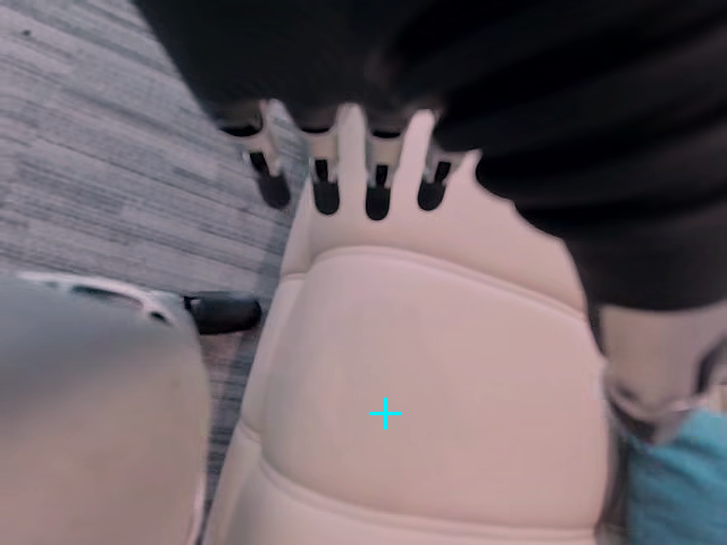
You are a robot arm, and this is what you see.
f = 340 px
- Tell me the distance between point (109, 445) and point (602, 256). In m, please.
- 0.185 metres
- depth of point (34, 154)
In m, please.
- 0.468 metres
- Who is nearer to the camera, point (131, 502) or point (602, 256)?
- Point (602, 256)
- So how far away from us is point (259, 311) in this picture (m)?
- 0.554 metres
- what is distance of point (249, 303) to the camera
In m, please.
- 0.545 metres
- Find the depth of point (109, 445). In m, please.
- 0.138 metres
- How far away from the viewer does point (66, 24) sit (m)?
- 0.507 metres
